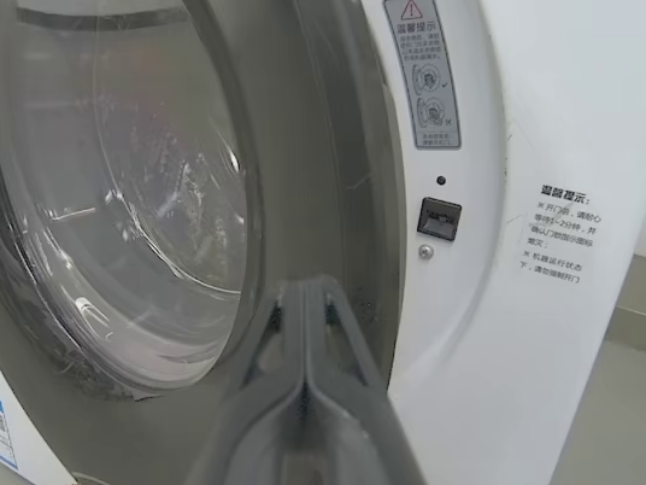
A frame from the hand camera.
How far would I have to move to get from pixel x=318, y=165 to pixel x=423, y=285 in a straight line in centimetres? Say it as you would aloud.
eighteen centimetres
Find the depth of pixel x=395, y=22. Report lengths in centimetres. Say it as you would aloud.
thirty-two centimetres
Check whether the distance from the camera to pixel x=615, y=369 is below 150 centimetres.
yes
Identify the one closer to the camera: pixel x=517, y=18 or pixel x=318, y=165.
pixel x=318, y=165
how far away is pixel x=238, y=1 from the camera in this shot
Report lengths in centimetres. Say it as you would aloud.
twenty-one centimetres
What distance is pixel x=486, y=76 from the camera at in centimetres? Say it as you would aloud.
thirty centimetres
